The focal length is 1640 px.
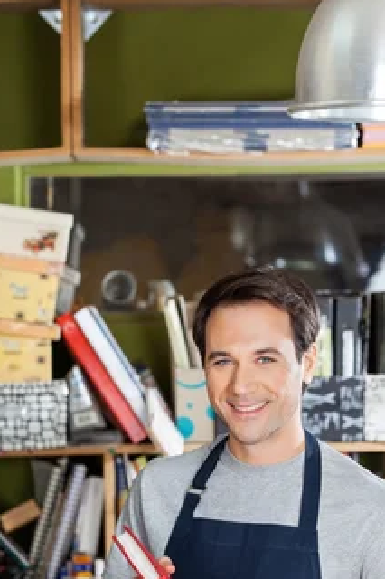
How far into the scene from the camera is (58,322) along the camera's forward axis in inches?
187

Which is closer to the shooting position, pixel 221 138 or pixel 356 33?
pixel 356 33

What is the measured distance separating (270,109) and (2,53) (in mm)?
933

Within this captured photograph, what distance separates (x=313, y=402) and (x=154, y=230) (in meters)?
0.77

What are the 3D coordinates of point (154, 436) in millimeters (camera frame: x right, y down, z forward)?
(-109, 420, 4669)

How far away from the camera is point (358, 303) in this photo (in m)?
4.75

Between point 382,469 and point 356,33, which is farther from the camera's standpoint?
point 382,469

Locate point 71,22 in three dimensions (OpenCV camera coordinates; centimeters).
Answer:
(-35, -77, 481)

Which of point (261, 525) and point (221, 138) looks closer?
point (261, 525)

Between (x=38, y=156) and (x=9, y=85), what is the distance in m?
0.44

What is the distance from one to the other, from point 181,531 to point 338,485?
30cm

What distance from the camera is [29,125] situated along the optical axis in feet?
16.9

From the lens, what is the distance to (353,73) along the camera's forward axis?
8.49 feet

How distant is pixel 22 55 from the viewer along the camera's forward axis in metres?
5.14

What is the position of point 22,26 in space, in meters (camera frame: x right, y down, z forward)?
(-0.52, -0.81, 5.13)

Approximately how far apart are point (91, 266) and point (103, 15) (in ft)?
2.50

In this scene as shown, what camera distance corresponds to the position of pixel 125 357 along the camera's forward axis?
484 centimetres

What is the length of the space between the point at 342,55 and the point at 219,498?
853 mm

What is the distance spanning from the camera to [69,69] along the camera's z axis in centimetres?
477

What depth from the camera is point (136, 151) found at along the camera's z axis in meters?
4.80

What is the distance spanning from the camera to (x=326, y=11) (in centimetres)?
267
